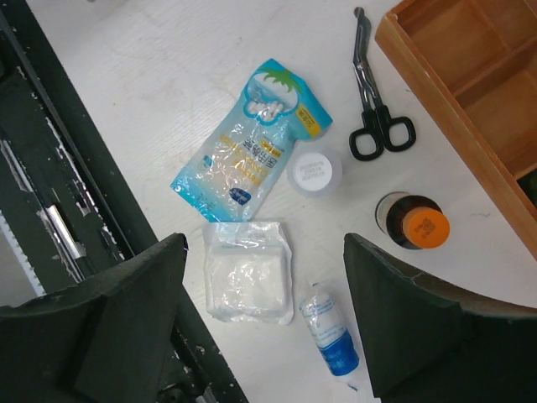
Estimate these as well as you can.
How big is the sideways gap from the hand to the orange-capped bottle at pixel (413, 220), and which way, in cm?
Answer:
Right by 10.5cm
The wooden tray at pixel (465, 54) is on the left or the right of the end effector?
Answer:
Right
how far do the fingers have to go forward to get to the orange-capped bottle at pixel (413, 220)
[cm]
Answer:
Approx. 5.5cm
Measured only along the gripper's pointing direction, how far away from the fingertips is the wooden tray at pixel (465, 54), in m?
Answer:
Approx. 0.216m
